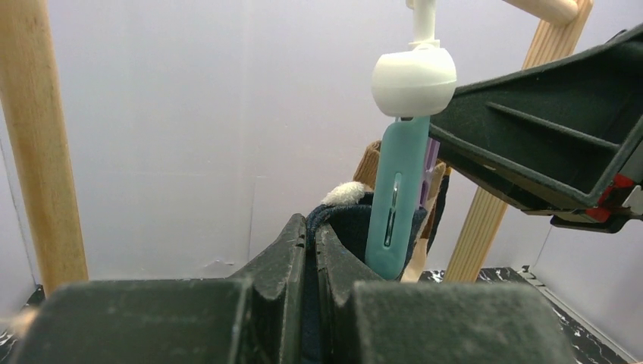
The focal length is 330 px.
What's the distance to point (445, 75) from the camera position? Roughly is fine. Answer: 0.09 m
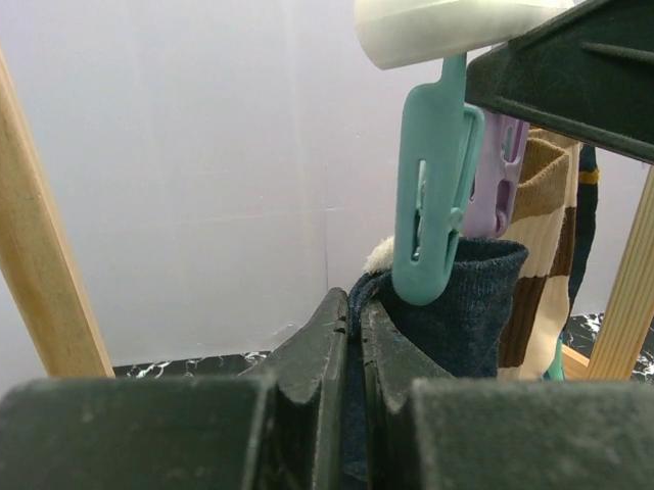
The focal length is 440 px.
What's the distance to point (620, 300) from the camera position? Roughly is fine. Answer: 0.49 m
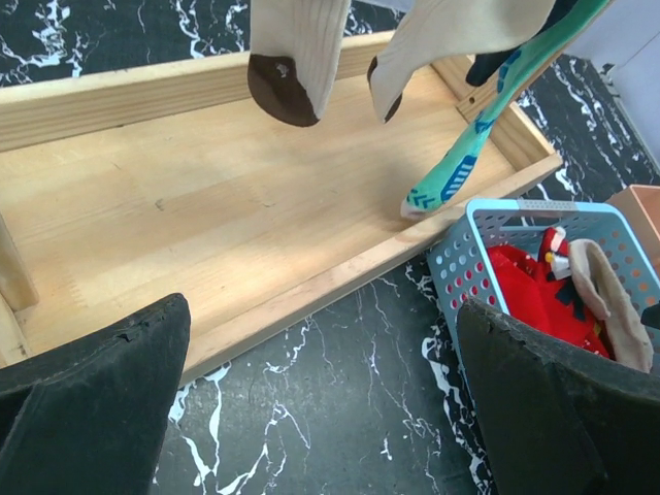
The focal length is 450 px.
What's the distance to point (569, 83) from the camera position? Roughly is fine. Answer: 0.75 m
